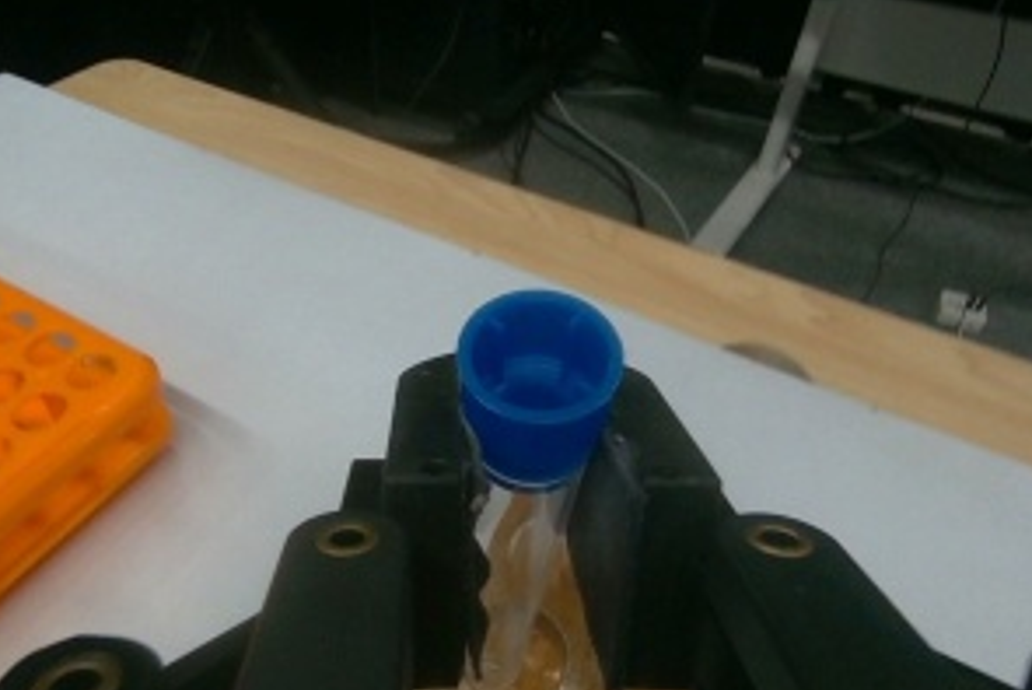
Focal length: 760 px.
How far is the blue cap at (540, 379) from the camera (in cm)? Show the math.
Real size ~ 2.3 cm
Opposite edges: (540, 292), (540, 492)
Apparent size = 492 - 292 = 200 px
Depth = focal length * real size / apparent size = 760 * 2.3 / 200 = 8.7 cm
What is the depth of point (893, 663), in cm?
5.4
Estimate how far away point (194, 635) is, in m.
0.251
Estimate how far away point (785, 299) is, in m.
0.408
